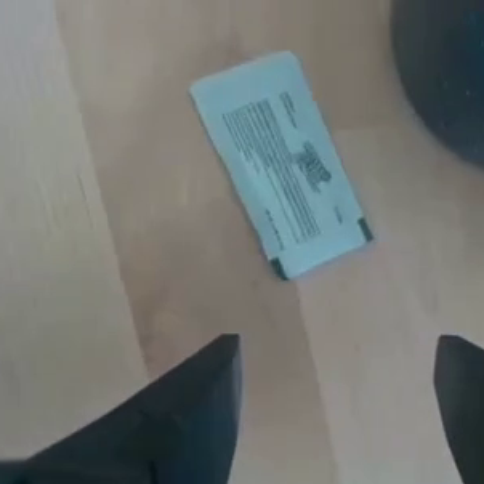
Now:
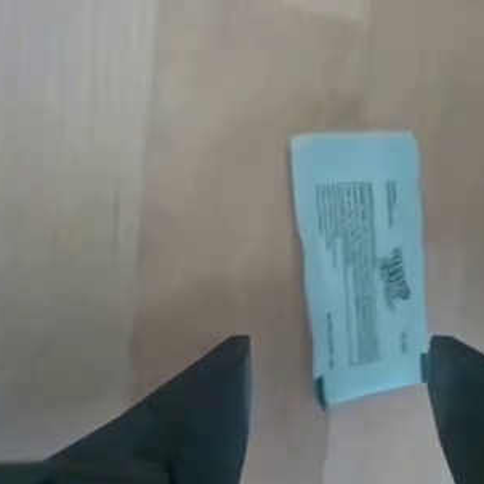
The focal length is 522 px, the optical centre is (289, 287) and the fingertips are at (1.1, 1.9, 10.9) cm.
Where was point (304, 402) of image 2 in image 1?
[269, 280]
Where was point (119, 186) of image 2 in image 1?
[75, 163]
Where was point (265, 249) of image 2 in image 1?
[199, 178]
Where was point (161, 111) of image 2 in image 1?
[84, 91]
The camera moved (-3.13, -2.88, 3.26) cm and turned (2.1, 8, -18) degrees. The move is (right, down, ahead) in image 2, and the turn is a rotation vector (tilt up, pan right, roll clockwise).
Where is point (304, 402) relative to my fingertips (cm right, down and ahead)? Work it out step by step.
In image 1: (269, 280)
Lens distortion: small
Corrected for the turn = (269, 280) rotated by (-2.1, -8, 18) degrees = (197, 281)
Disparity in y = 281 − 402 = -121 px
Pixels from centre = 281 − 287 = -6 px
Depth = (focal length × move down − pixels from centre × move ahead) / disparity = (522 × (-2.88) − (-6) × 3.26) / (-121) = (-1503.36 − (-19.56)) / (-121) = -1483.8 / (-121) = 12.3 cm
Right of the camera = (x − centre x) × depth / focal length = (304 − 289) × 12.3 / 522 = 0.4 cm
Down from the camera = (y − centre y) × depth / focal length = (402 − 287) × 12.3 / 522 = 2.7 cm
Offset = (right, down, depth) − fingertips = (0.4, 2.7, 12.3) − (1.1, 1.9, 10.9) = (-0.7, 0.8, 1.4) cm
Between the fingers? maybe
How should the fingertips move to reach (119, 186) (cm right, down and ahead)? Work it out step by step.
In image 1: (75, 163)
Lens distortion: small
Corrected for the turn = (75, 163) rotated by (-2.1, -8, 18) degrees = (38, 101)
Disparity in y = 101 − 186 = -85 px
Pixels from centre = 101 − 287 = -186 px
Depth = (focal length × move down − pixels from centre × move ahead) / disparity = (522 × (-2.88) − (-186) × 3.26) / (-85) = (-1503.36 − (-606.36)) / (-85) = -897 / (-85) = 10.6 cm
Right of the camera = (x − centre x) × depth / focal length = (119 − 289) × 10.6 / 522 = -3.5 cm
Down from the camera = (y − centre y) × depth / focal length = (186 − 287) × 10.6 / 522 = -2.1 cm
Offset = (right, down, depth) − fingertips = (-3.5, -2.1, 10.6) − (1.1, 1.9, 10.9) = (-4.6, -4.0, -0.3) cm
Between the fingers? no
